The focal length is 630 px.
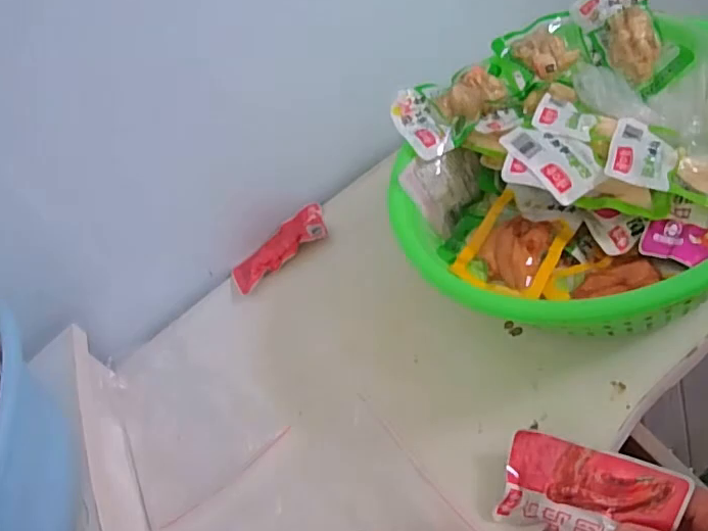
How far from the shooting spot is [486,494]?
44.3cm

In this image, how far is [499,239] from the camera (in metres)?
0.50

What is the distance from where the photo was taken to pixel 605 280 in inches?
16.63

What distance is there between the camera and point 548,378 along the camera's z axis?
1.596 ft

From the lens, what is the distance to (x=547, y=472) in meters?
0.41

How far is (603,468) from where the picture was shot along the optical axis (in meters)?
0.39

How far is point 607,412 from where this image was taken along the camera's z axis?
437 mm

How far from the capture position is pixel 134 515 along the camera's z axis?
1.877 feet

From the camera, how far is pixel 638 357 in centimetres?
45.5
